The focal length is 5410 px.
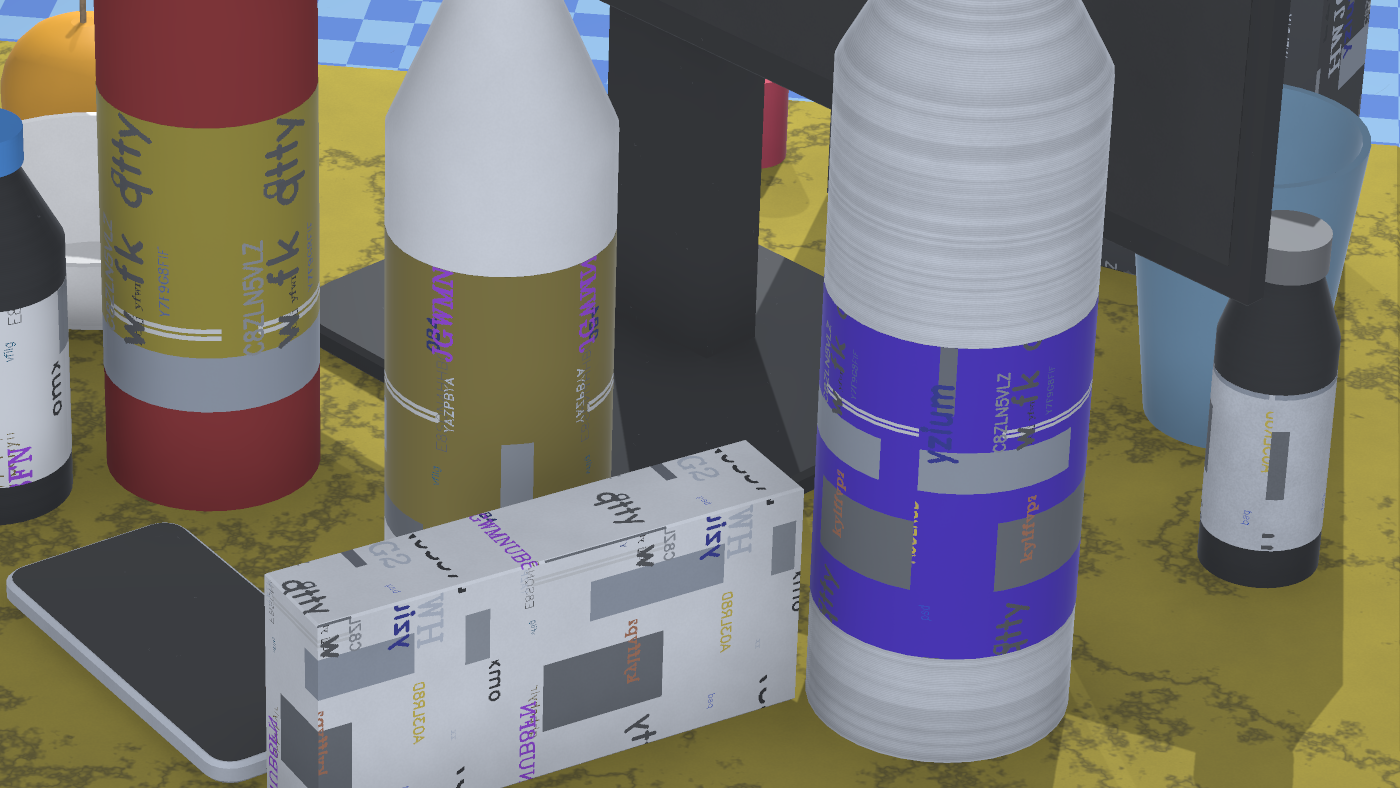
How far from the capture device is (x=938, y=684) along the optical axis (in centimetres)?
175.6

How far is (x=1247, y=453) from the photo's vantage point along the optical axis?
184.7 cm

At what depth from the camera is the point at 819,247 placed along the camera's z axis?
208.0 centimetres

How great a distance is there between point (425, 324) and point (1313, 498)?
1.062 feet

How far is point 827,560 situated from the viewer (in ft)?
5.778

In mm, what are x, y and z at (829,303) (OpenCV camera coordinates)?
(41, -29, 1723)

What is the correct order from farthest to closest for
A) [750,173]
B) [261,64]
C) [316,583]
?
[750,173] > [261,64] > [316,583]

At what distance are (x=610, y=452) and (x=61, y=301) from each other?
20.4 centimetres

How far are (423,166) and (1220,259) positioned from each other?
26.1 cm

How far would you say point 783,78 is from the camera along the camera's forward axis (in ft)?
6.181

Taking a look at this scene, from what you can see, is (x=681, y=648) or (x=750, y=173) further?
(x=750, y=173)

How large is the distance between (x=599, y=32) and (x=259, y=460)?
1.894 metres

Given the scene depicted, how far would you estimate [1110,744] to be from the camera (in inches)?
70.20

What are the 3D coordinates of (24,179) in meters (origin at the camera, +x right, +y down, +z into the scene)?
(-0.230, -0.073, 1.846)

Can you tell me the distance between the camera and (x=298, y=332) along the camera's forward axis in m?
1.880

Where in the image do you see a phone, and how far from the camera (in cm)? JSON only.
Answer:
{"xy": [163, 638], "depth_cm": 180.7}

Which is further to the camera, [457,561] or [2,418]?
[2,418]

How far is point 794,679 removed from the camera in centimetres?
179.7
